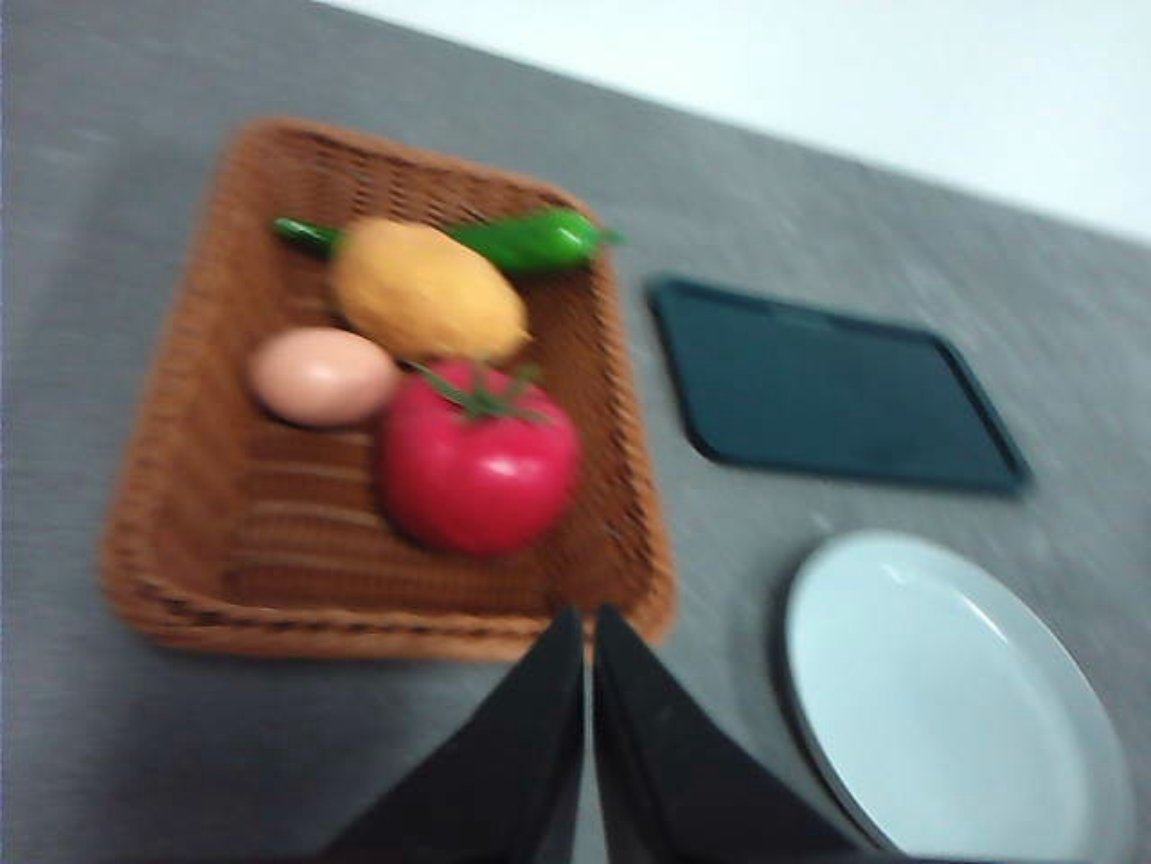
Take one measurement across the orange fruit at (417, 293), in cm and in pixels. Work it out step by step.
Real size: about 9.7 cm
Edges: (335, 245), (517, 352)
Size in pixels = sqrt((517 - 335)^2 + (352 - 245)^2) = 211 px
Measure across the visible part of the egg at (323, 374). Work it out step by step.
Real size: about 4.2 cm
Edges: (323, 328), (323, 427)
Size in pixels = 427 - 328 = 99 px
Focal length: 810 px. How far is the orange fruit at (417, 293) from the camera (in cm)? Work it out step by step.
Distance = focal length * real size / size in pixels = 810 * 9.7 / 211 = 37.2 cm
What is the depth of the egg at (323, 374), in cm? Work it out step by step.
Distance = focal length * real size / size in pixels = 810 * 4.2 / 99 = 34.4 cm
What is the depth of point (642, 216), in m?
0.61
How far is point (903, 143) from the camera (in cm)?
84.3
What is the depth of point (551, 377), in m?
0.42
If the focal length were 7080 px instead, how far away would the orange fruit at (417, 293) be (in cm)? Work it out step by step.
Distance = focal length * real size / size in pixels = 7080 * 9.7 / 211 = 325.5 cm
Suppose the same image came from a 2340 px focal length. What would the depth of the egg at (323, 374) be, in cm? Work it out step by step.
Distance = focal length * real size / size in pixels = 2340 * 4.2 / 99 = 99.3 cm
